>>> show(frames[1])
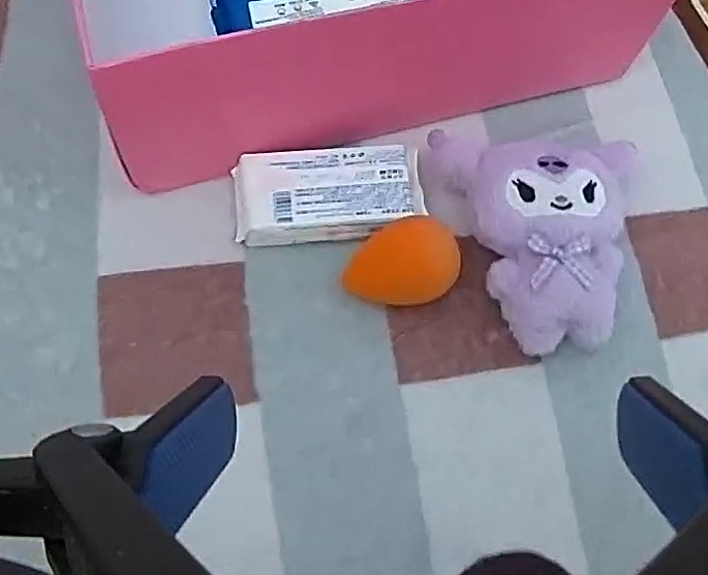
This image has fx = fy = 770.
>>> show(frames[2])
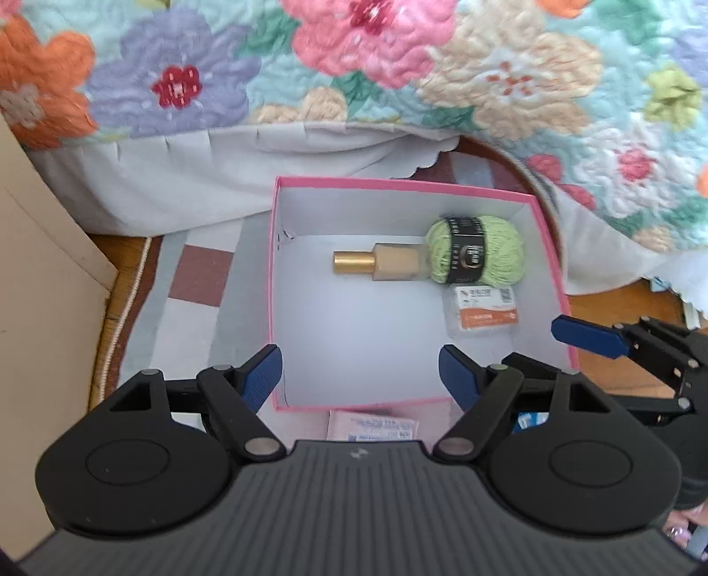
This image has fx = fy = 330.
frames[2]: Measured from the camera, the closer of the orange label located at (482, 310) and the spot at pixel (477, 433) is the spot at pixel (477, 433).
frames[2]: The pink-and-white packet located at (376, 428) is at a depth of 30.1cm.
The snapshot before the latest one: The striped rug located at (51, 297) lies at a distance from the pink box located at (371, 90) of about 18.5cm.
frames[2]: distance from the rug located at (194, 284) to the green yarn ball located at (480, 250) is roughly 32.3cm
